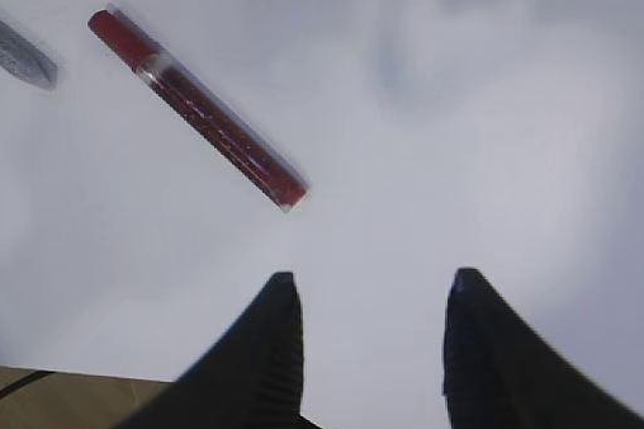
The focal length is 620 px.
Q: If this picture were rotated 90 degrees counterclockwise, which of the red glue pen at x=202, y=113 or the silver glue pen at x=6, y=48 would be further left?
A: The silver glue pen.
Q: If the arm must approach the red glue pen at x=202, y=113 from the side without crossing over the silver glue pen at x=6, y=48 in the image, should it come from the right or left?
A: Right.
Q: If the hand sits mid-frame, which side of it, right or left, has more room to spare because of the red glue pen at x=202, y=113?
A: Right.
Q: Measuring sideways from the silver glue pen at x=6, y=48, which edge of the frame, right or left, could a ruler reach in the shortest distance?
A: Left.
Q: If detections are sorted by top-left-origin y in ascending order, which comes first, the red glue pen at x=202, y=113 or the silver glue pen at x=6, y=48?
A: The silver glue pen.
